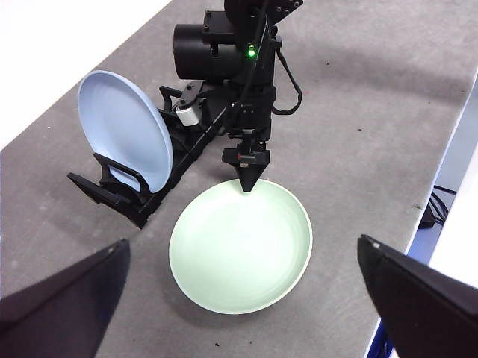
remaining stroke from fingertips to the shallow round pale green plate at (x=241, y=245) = 30 centimetres
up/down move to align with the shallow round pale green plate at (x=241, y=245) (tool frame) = down: 18 centimetres
